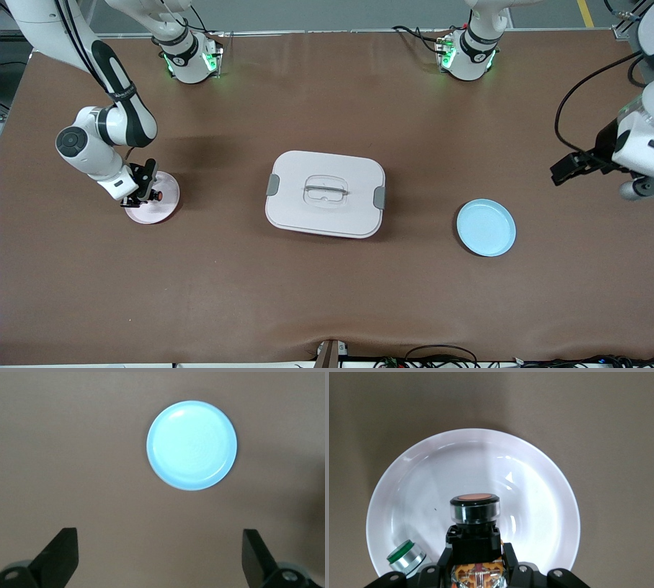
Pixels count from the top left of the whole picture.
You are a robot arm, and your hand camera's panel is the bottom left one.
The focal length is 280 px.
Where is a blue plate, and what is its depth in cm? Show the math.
Position in the image: (192, 445)
Endpoints: (145, 445), (236, 445)
Size in pixels = 236 - 145 = 91 px
Real size ≈ 18.8 cm
Depth = focal length · real size / size in pixels = 280 · 18.8 / 91 = 57.8 cm
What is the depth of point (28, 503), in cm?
64.0
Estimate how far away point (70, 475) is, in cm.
62.5
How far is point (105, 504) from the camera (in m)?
0.623
